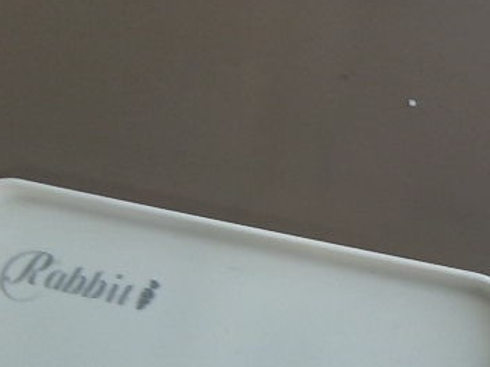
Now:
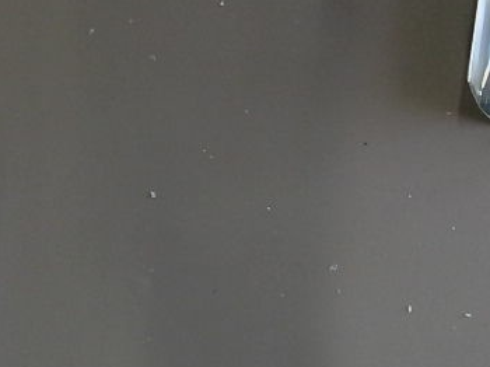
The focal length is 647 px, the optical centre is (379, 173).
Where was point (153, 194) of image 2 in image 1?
out of view
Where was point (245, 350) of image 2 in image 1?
out of view
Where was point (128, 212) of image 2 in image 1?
out of view
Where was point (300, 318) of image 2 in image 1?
out of view
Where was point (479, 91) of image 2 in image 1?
out of view
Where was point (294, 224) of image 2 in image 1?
out of view
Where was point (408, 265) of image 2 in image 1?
out of view
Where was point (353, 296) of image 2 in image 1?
out of view
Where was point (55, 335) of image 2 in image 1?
out of view
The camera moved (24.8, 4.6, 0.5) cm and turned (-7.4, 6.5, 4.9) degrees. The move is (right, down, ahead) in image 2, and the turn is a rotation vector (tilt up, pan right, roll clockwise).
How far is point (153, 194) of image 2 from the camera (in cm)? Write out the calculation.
In image 1: out of view, so can't triangulate
Estimated depth ≈ 31.9 cm
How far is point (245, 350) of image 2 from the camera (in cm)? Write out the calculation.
In image 1: out of view, so can't triangulate
Estimated depth ≈ 32.1 cm
